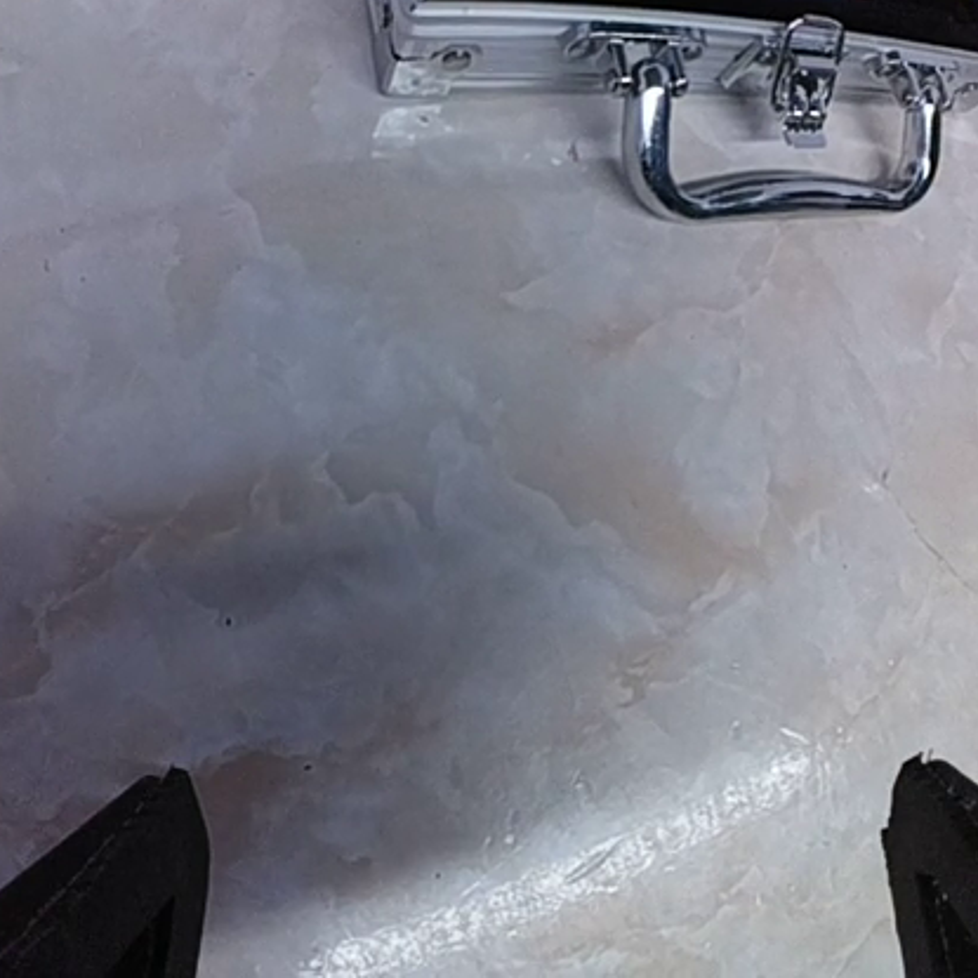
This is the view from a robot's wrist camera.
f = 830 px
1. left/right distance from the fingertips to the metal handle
0.052 m right
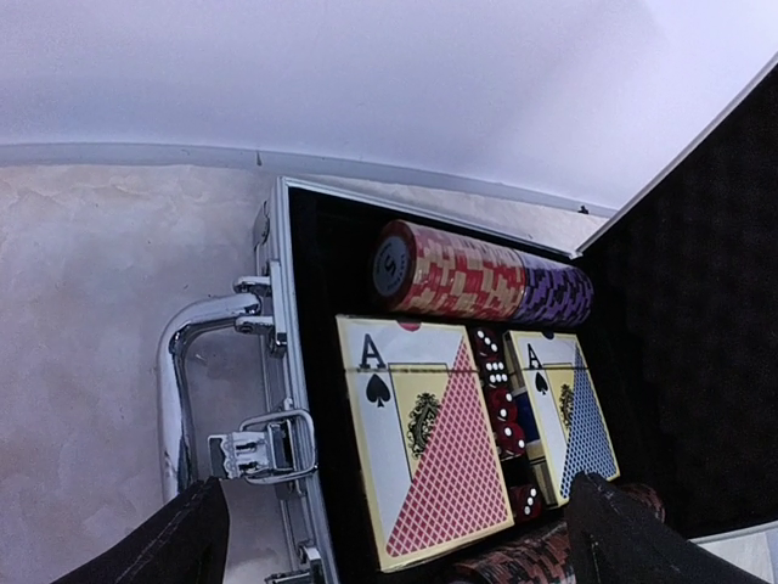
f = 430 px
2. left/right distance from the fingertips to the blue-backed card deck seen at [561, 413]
0.085 m right
